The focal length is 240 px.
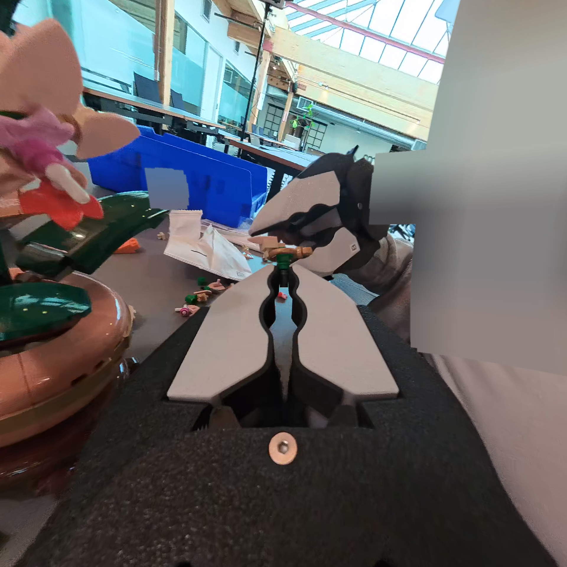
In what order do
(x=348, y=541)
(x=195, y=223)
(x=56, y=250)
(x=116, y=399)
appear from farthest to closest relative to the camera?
(x=195, y=223)
(x=56, y=250)
(x=116, y=399)
(x=348, y=541)

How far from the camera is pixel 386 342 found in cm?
7.9

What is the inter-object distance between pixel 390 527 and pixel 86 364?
0.359ft

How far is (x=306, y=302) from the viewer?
0.097m

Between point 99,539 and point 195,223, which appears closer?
point 99,539

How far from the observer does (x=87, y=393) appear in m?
0.098

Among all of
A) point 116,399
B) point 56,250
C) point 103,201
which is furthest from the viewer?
point 103,201

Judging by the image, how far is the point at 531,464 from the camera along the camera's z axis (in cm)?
12.7

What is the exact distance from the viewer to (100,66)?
413.8cm

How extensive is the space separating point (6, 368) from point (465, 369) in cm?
26.1

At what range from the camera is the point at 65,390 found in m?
0.087

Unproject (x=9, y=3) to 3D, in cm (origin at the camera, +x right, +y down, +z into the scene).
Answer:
(-84.4, -86.2, 73.4)

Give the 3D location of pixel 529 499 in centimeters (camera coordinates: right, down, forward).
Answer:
(12.7, 11.2, 12.3)

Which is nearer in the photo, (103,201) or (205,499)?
(205,499)

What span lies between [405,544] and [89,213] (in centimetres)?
9.7

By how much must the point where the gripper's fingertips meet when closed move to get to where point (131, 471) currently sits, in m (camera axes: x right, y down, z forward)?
(-0.030, 0.046, -0.097)

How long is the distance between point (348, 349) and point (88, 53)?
6260mm

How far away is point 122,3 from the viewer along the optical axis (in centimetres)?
400.5

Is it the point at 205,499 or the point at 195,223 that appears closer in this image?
the point at 205,499

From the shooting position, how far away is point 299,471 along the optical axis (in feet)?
0.152

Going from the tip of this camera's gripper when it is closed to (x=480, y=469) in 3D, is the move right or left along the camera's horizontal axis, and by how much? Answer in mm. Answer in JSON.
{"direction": "right", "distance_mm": 41}

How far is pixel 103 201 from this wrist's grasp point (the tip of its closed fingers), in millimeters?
104

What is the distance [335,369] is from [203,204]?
1.378 feet

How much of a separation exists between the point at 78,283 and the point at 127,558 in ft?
0.403

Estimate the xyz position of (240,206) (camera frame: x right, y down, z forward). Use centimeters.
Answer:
(-7.5, -13.5, 41.7)

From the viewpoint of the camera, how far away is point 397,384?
2.59 inches

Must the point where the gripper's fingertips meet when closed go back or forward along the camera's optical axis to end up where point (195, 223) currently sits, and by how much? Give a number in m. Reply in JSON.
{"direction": "forward", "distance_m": 0.153}
